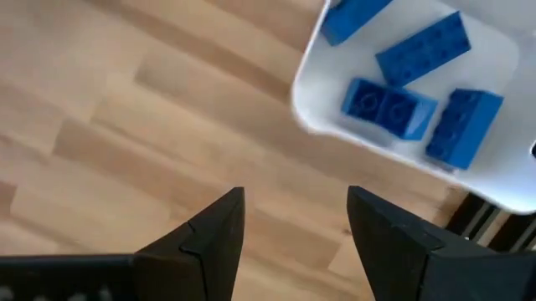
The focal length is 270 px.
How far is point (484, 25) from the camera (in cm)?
23.2
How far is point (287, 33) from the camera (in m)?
0.229
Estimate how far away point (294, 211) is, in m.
0.269
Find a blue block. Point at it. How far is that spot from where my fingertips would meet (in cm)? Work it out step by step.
Where the fingertips would meet: at (299, 197), depth: about 10.9 cm
Blue block: at (429, 49), depth: about 21.5 cm
Ahead = object depth - fingertip depth = 21.5 - 10.9 = 10.6 cm
Right of the fingertips: about 11.5 cm
Down from the fingertips: about -10.0 cm
Distance = sqrt(ahead^2 + right^2 + down^2) = sqrt(10.6^2 + 11.5^2 + (-10.0)^2) = 18.6 cm
